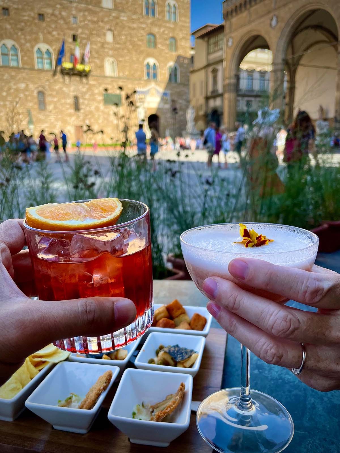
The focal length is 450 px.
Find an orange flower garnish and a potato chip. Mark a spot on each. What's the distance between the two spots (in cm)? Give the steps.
Orange flower garnish: pixel (252, 237), depth ≈ 32.3 cm
Potato chip: pixel (49, 355), depth ≈ 42.3 cm
Gap in the image plane ≈ 20.6 cm
Depth gap = 42.3 - 32.3 = 10.0 cm
Distance = sqrt(gap in the image plane^2 + depth gap^2) = sqrt(20.6^2 + 10.0^2) = 22.9 cm
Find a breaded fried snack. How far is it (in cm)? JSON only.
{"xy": [96, 391], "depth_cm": 36.7}
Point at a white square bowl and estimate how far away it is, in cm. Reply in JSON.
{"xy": [63, 390], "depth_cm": 39.3}
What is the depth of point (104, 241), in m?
0.287
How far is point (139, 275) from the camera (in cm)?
31.5
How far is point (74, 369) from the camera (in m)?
0.408
